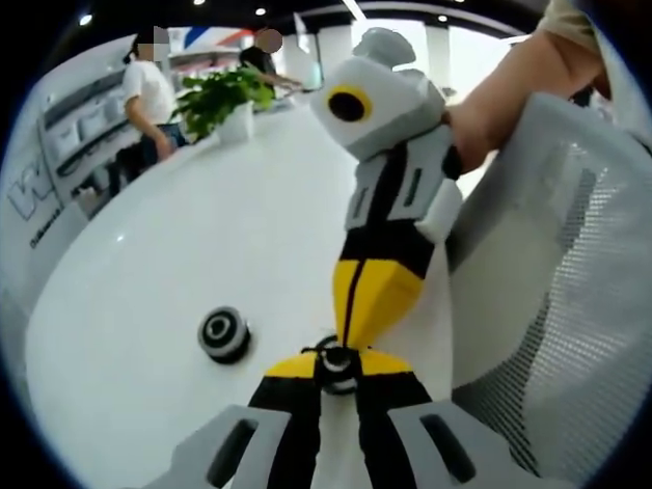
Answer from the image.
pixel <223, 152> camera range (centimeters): 60.3
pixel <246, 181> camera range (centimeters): 37.5
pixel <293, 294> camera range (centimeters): 18.1
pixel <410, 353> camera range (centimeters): 13.0
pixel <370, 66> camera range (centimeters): 9.1
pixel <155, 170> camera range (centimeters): 75.2
